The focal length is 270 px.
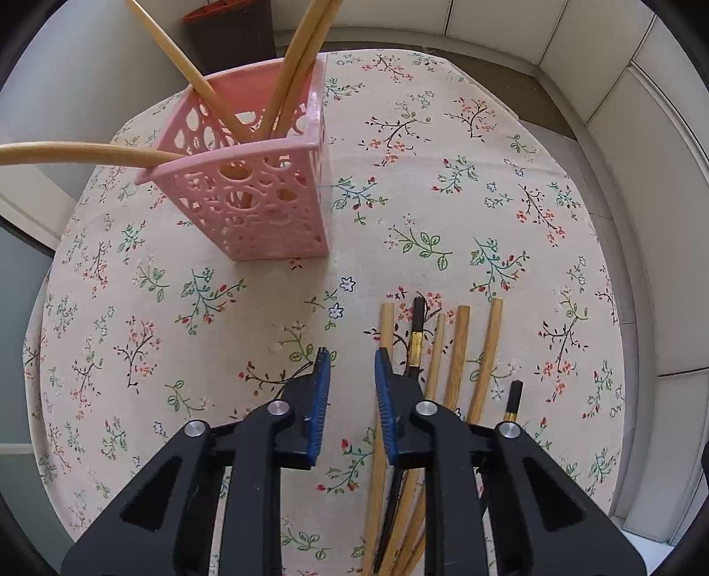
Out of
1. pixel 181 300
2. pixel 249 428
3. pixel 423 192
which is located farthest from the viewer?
pixel 423 192

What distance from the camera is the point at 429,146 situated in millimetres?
203

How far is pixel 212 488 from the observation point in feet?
0.18

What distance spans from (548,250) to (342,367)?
0.595 ft

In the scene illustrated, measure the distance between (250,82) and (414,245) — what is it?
14.2 cm

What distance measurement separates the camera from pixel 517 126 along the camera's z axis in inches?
8.23

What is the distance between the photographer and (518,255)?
0.576 feet

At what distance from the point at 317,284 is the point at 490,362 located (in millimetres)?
120

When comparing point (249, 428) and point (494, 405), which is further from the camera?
point (494, 405)

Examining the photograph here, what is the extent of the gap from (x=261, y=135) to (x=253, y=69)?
39 mm

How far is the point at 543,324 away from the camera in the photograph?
0.16 metres

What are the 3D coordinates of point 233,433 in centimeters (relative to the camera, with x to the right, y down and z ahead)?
(-3.9, 4.6, 7.3)

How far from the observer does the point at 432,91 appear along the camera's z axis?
0.22 metres

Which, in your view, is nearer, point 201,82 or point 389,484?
point 201,82

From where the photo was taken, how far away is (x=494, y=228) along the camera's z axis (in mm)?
181

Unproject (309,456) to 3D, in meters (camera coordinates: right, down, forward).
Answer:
(-0.013, 0.046, 0.065)

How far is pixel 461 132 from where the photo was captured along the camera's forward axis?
0.21 m

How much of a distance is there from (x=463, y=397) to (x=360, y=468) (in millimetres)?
76

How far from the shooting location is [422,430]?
2.89 inches

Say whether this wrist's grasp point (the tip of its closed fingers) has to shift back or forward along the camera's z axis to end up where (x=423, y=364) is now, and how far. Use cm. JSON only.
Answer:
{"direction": "forward", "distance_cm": 2.5}

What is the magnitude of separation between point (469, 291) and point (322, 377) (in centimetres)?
11.5

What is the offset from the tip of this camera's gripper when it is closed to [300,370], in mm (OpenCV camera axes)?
(-32, 13, 25)

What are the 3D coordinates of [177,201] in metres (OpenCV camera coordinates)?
(-0.081, -0.040, 0.101)

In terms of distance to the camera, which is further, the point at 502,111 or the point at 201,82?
the point at 502,111

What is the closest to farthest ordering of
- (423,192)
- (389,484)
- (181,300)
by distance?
(389,484), (181,300), (423,192)

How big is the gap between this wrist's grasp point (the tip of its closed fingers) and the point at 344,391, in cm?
3.3

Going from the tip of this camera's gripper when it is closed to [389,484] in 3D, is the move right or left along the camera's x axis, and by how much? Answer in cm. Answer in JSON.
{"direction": "right", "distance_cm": 2.2}
